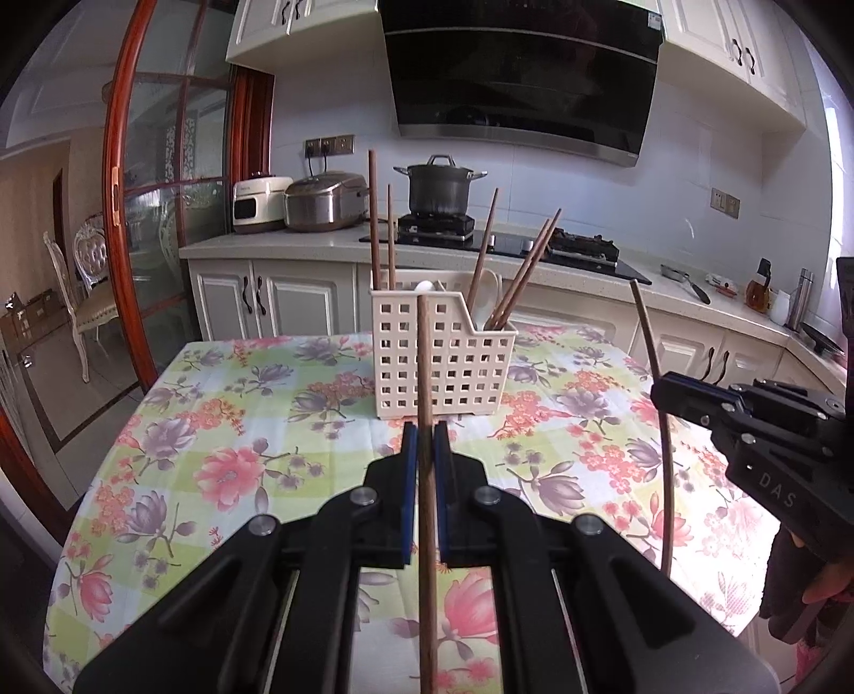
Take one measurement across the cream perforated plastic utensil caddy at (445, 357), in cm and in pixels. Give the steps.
Actual span ≈ 16.1 cm
Edge pixels: (442, 271), (448, 414)
Span in pixels = √((448 − 442)² + (414 − 271)²) = 143 px
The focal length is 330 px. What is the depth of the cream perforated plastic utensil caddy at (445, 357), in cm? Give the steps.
Distance from the camera = focal length × actual span ÷ span in pixels = 330 × 16.1 ÷ 143 = 37.2 cm
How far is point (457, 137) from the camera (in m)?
1.03
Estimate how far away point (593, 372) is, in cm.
48.1
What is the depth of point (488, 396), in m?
0.36
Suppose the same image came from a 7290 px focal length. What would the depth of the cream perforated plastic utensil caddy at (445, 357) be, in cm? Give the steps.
Distance from the camera = focal length × actual span ÷ span in pixels = 7290 × 16.1 ÷ 143 = 820.8 cm
